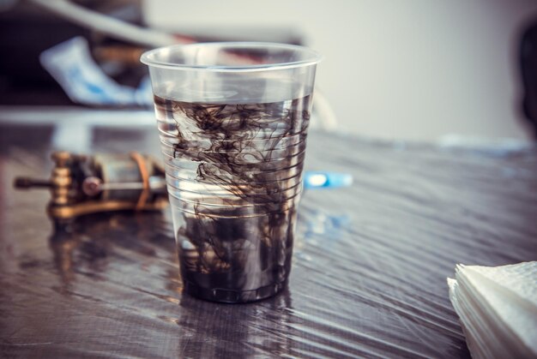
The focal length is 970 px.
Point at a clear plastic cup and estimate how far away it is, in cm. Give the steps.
Location: (233, 158)
Opposite edges: (231, 43), (236, 300)
Apparent size = √((236 - 231)² + (300 - 43)²) = 257 px
Actual size ≈ 10.0 cm
Distance = focal length · actual size / apparent size = 970 · 10.0 / 257 = 37.7 cm
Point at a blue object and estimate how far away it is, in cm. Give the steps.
Location: (326, 180)
Opposite edges: (304, 180), (352, 180)
Apparent size = 352 - 304 = 48 px
Actual size ≈ 2.4 cm
Distance = focal length · actual size / apparent size = 970 · 2.4 / 48 = 48.5 cm
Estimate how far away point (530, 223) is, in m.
0.479
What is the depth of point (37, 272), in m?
0.418
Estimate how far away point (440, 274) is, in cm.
42.1
